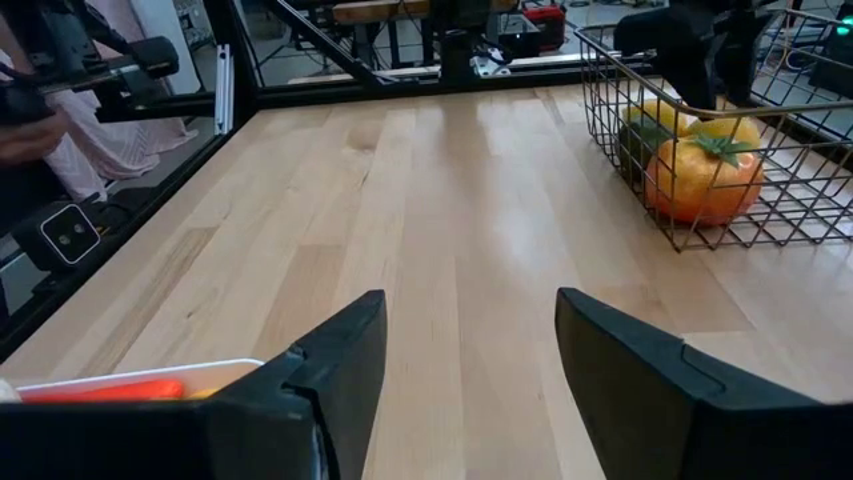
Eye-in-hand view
**Which side would I find the orange carrot located at column 155, row 388 on relative to my fingers, left or right? Return JSON.**
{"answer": "left"}

**How far does the hand need to go straight ahead to be even with the orange carrot located at column 155, row 388? (in centimetres) Return JSON.**
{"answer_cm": 4.5}

**vertical offset, wrist-cam image, gripper line to the orange carrot located at column 155, row 388
(in centimetres) Return JSON. Use signs: + is up.**
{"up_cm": -6.1}

